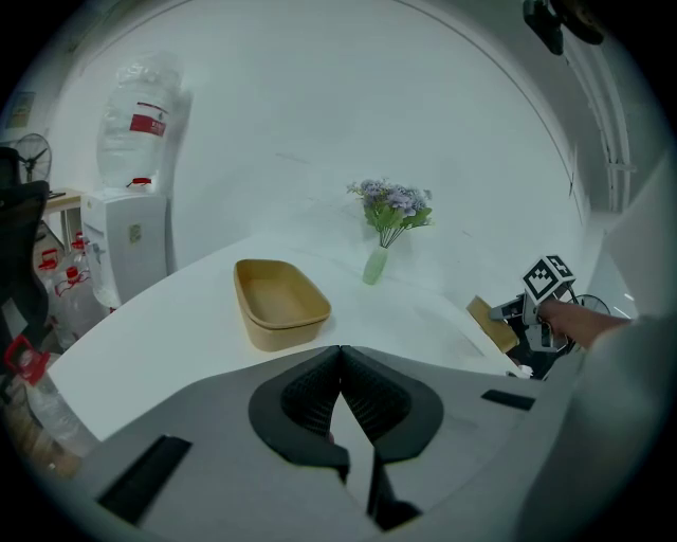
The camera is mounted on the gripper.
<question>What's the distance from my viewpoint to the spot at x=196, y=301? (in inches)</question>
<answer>About 7.8 inches.</answer>
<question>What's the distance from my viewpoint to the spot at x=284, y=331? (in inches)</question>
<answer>About 6.7 inches.</answer>
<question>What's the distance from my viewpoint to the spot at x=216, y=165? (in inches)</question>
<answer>About 17.3 inches.</answer>
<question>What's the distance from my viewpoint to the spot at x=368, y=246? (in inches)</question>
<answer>About 23.7 inches.</answer>
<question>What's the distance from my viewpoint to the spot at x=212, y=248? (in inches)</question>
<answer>About 21.7 inches.</answer>
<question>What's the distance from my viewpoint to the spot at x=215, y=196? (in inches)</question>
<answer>About 19.0 inches.</answer>
